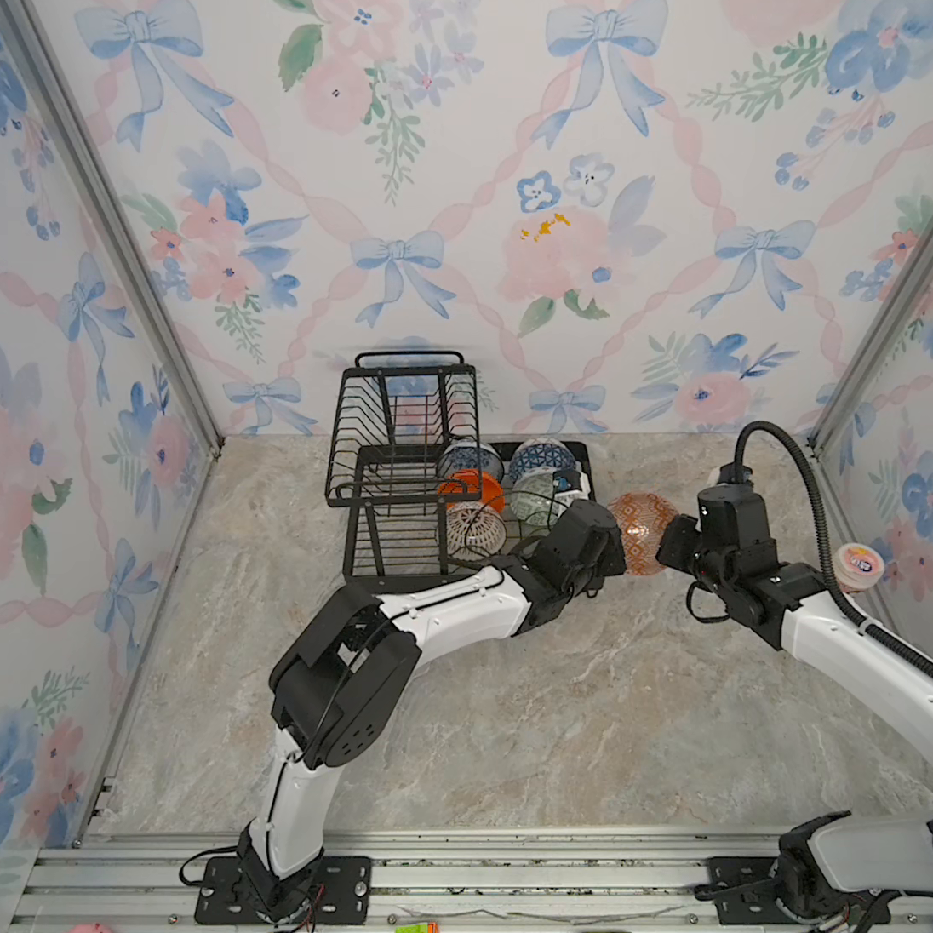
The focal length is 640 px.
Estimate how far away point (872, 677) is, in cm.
51.4
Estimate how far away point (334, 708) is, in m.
0.510
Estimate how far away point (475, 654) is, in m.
0.952
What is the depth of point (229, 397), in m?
1.190
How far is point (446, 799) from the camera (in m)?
0.825
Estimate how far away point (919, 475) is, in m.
0.990
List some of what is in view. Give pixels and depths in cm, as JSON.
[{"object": "blue triangle pattern bowl", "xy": [540, 452], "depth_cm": 112.6}, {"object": "blue floral bowl", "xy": [466, 455], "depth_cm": 112.0}, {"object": "orange plastic bowl", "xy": [464, 487], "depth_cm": 80.8}]
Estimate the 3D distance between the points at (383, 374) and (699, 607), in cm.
61.6
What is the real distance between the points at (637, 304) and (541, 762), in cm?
72.1
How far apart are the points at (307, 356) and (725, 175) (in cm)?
71.3
